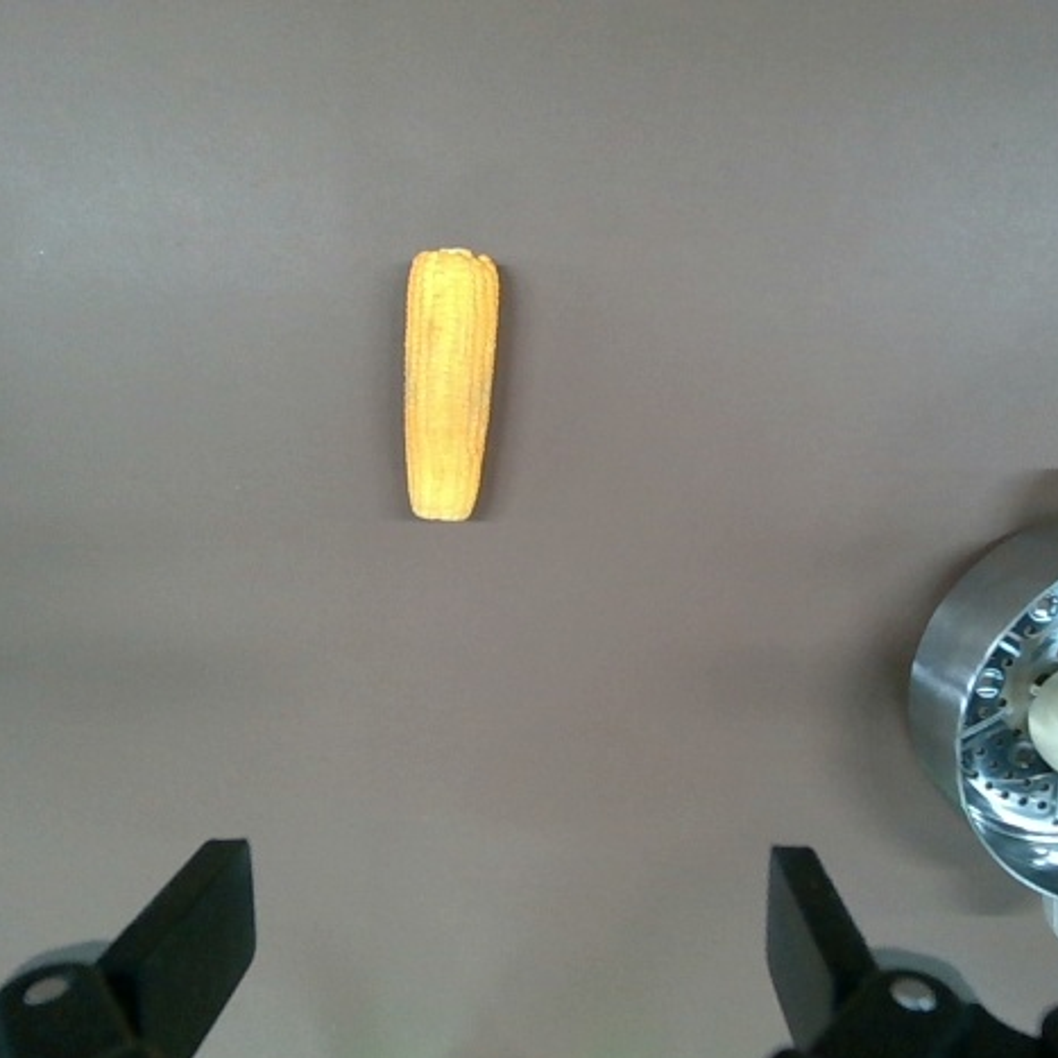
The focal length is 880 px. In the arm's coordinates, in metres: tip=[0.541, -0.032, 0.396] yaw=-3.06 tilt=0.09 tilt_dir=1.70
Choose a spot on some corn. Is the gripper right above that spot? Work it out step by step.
Corn: at (451, 300)
Where the gripper would land: (549, 511)
Error right in the image ≈ -0.050 m
Error up in the image ≈ 0.127 m
Image right, in the arm's axes = (cos(yaw), sin(yaw)) = (cos(-3.06), sin(-3.06)) = (-0.997, -0.082)
Image up, in the arm's axes = (-sin(yaw), cos(yaw)) = (0.082, -0.997)
Move = error right · image right + error up · image up = -0.050 · (-0.997, -0.082) + 0.127 · (0.082, -0.997) = (0.060, -0.123) m
Goal = tip + move = (0.541, -0.032) + (0.060, -0.123) = (0.601, -0.155) m
Length of the move = √(0.060² + (-0.123)²) = 0.137 m
Lined up (within 0.02 m)? 0.137 ≥ 0.02, so no
